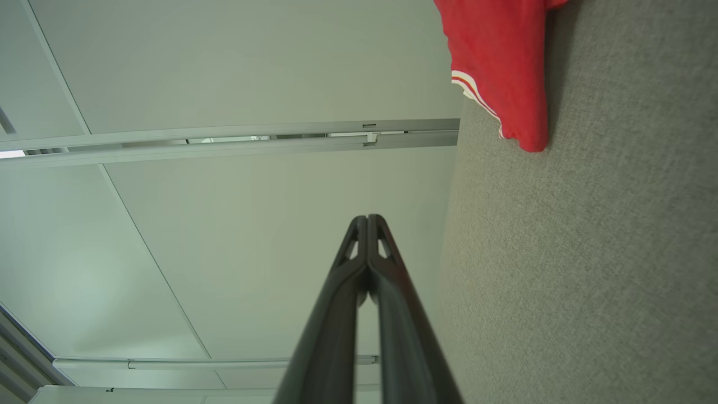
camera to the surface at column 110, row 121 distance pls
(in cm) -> Looks like 43.2 cm.
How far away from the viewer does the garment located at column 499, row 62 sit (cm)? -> It's 16.5 cm away.
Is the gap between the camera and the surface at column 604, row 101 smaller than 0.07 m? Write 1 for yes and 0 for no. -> 0
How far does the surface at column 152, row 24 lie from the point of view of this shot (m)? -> Roughly 0.377 m.
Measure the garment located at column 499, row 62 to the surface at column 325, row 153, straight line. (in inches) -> Around 13.0 in.
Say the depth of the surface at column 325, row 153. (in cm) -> Approximately 46.5 cm.
